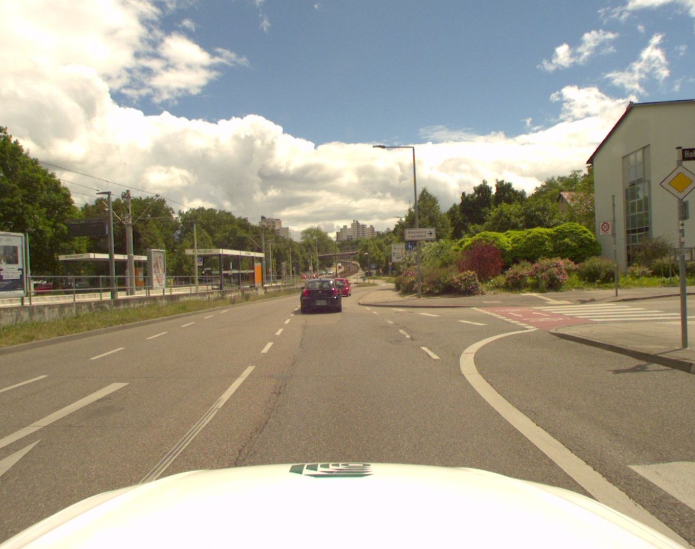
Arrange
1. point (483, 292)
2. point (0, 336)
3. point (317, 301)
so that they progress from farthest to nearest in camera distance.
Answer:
point (483, 292), point (317, 301), point (0, 336)

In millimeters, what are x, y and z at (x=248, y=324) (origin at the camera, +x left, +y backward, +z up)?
(3298, -16255, -1628)

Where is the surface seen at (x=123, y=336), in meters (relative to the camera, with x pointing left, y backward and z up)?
(6.05, -13.05, -1.65)

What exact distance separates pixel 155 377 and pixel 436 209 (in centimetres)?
4728

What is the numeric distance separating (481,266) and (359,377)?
71.6ft

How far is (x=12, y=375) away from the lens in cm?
784

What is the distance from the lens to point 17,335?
1146 cm

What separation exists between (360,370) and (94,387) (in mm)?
4013

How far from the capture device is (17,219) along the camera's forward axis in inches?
1390

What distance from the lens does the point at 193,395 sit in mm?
6512

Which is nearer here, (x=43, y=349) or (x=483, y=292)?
(x=43, y=349)

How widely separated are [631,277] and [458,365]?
2286 cm

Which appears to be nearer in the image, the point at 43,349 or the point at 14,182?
the point at 43,349

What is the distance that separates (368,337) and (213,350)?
387 cm

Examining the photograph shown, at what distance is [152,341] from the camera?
39.5 feet

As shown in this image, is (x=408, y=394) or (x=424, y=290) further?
(x=424, y=290)

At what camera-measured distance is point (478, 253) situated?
2880cm

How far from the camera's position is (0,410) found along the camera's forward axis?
5.70m

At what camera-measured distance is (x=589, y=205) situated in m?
60.7

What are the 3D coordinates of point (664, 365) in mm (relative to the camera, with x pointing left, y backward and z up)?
(-4629, -7549, -1318)

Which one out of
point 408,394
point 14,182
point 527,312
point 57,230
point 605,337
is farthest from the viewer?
point 57,230

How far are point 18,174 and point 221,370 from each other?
39739mm

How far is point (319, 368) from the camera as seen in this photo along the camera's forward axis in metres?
8.25
